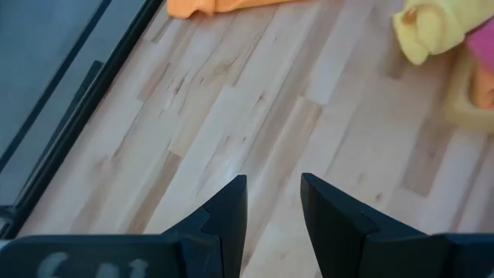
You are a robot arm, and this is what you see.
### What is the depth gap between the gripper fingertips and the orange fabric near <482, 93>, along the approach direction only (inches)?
8.4 inches.

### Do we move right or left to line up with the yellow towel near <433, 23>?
Right.

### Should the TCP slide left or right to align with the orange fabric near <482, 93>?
Right.

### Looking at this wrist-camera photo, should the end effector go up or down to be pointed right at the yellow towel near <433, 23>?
Up.

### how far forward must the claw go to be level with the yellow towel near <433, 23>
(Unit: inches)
9.2 inches.

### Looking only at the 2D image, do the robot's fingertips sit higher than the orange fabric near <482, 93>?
No.

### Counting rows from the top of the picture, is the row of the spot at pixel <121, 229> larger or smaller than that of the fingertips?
Larger.

